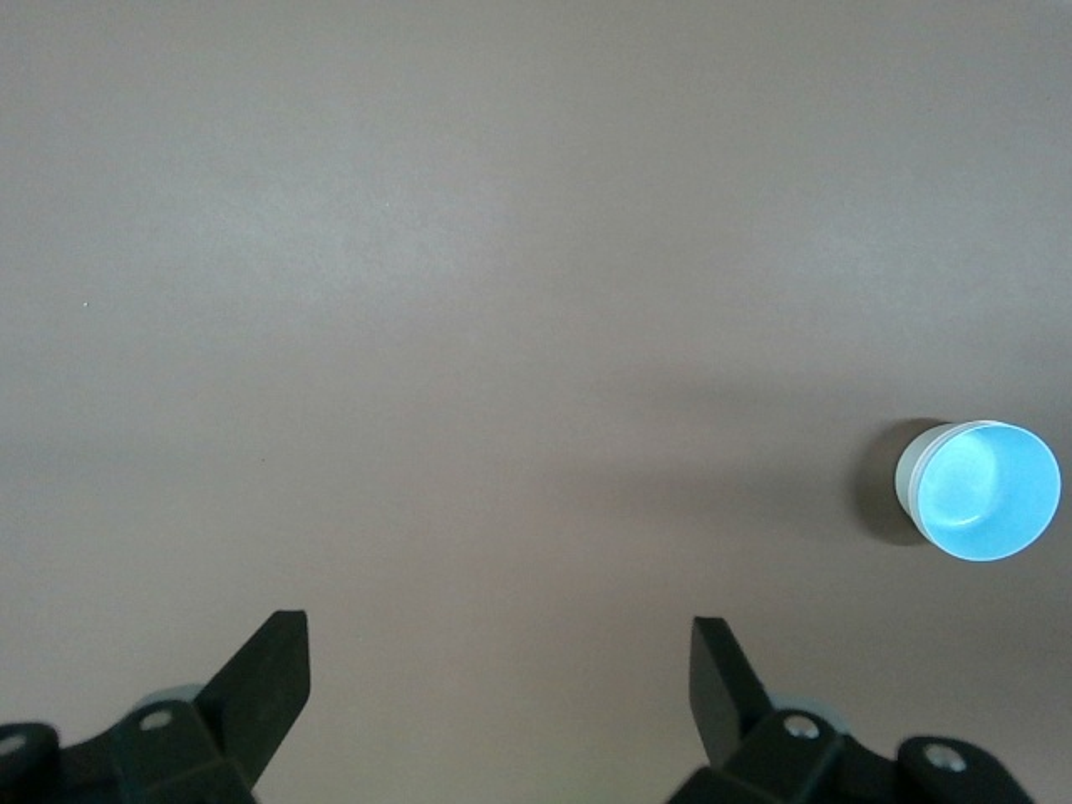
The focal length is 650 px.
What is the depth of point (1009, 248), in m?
0.564
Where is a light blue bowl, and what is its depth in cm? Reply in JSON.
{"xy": [977, 481], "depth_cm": 56.8}
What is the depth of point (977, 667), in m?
0.621
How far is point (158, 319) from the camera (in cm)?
57.4
